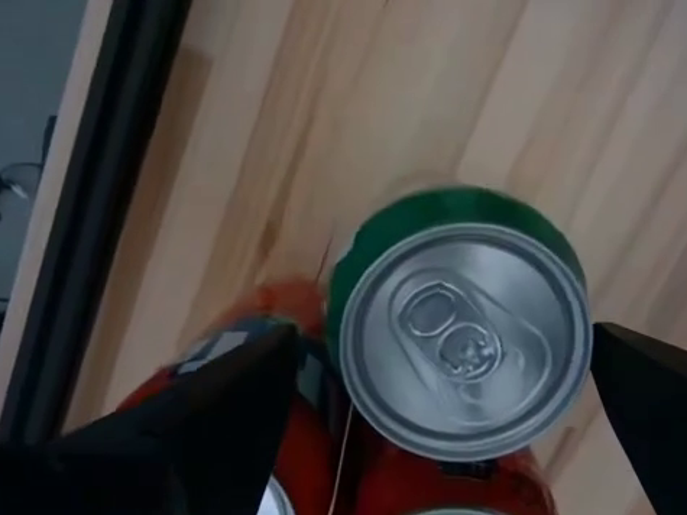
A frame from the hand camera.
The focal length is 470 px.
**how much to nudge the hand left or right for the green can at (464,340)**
0.004 m right

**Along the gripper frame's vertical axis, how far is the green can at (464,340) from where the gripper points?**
0.006 m up

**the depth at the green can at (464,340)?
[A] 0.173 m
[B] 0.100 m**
B

